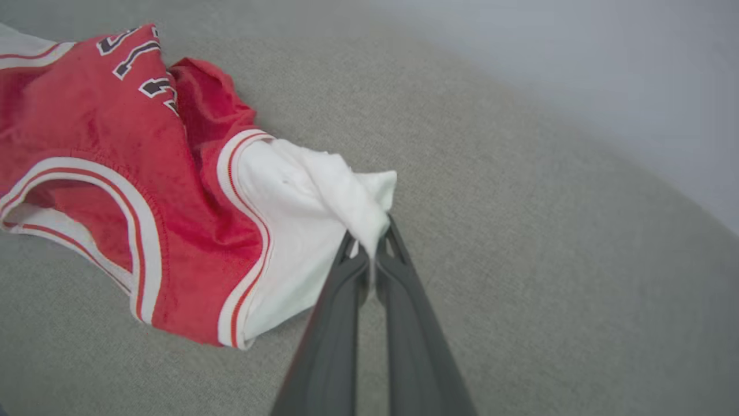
Question: Depth estimate for the spot at (224, 327), please.
Answer: 0.165 m.

Question: From where this photo was taken, how far away is the spot at (531, 375)?
Answer: 0.198 m.

Question: What's the range from the camera to the spot at (142, 175)?
Answer: 0.185 m.

Question: The spot at (142, 182) nearer to the lens than the spot at (307, 143)?
Answer: Yes.

Question: camera to the spot at (489, 347) distance pls
Answer: 0.201 m.

Question: What depth does the camera see the spot at (432, 251) at?
Answer: 0.223 m.

